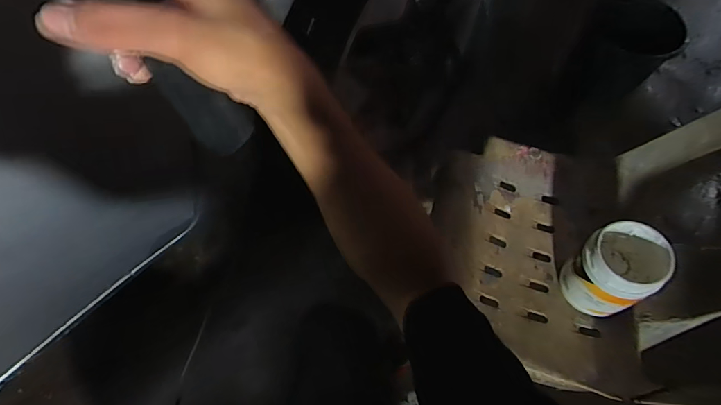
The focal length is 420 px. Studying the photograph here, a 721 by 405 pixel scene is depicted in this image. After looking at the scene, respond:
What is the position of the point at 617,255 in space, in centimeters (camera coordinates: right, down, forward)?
(37.0, 7.6, 60.0)

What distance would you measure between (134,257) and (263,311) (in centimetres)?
36.1

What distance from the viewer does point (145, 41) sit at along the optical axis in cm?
20.5

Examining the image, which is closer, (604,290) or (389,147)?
(604,290)

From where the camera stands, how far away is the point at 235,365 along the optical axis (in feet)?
3.06

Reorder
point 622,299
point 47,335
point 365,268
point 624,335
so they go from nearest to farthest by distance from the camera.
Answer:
point 365,268 < point 622,299 < point 624,335 < point 47,335

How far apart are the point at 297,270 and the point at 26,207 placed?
22.19 inches

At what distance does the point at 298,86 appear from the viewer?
0.25m

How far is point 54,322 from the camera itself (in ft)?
2.16

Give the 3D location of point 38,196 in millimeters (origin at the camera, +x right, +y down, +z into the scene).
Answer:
(-346, -6, 446)

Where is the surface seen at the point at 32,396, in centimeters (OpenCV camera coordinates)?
(-72.7, 43.0, 92.3)

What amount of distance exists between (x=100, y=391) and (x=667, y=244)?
1089 millimetres

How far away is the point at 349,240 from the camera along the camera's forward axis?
35.4cm

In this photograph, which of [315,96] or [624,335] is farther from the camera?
[624,335]

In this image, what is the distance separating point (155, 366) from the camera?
3.023 ft

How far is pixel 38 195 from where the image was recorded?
1.460 feet

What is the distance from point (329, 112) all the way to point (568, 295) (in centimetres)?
52.0

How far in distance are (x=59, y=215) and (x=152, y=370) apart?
1.850 feet

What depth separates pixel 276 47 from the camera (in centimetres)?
23.4

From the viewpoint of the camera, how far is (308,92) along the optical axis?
25.6 centimetres

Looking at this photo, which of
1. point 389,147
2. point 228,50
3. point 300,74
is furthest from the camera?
point 389,147

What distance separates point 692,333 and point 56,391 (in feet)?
4.12

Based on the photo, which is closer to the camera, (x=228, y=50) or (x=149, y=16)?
(x=149, y=16)
